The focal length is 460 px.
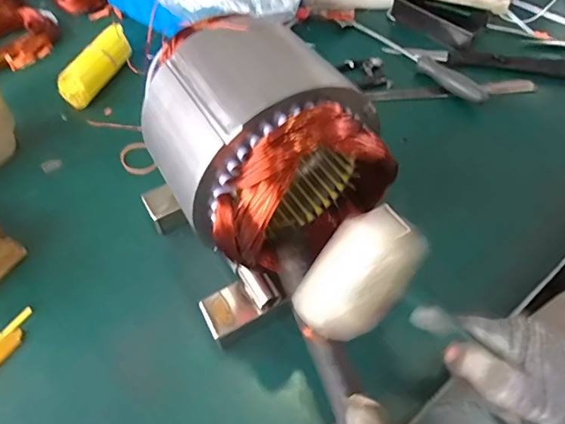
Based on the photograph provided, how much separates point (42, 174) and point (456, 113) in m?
0.483

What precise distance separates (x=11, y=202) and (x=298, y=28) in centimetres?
43.3

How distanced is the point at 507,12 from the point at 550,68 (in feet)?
0.437

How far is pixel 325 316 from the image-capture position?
0.938 ft

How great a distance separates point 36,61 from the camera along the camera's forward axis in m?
0.645

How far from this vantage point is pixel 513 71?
56.4 cm

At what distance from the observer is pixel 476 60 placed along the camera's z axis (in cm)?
58.5

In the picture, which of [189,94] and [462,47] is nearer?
[189,94]

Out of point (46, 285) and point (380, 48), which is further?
point (380, 48)

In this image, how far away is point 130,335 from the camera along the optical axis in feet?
1.286

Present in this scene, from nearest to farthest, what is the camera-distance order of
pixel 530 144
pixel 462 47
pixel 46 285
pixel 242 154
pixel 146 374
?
pixel 242 154 → pixel 146 374 → pixel 46 285 → pixel 530 144 → pixel 462 47

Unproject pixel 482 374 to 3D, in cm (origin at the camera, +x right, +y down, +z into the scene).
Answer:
(13.2, 10.8, 30.5)

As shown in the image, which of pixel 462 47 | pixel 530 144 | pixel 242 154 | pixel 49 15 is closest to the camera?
pixel 242 154

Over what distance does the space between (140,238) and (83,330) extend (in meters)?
0.099

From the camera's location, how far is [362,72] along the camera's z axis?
0.585 metres

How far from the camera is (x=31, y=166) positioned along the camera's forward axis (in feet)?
1.689

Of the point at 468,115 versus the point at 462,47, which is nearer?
the point at 468,115

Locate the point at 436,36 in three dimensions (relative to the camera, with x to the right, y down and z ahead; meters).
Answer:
(0.210, -0.240, 0.627)

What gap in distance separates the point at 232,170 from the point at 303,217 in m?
0.108

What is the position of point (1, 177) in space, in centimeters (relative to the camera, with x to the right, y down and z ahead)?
(-31.6, -3.9, 50.6)

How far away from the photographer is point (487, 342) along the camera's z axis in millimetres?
318

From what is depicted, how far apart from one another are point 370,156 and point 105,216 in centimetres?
29.7

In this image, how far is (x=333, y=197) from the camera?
37.6 centimetres
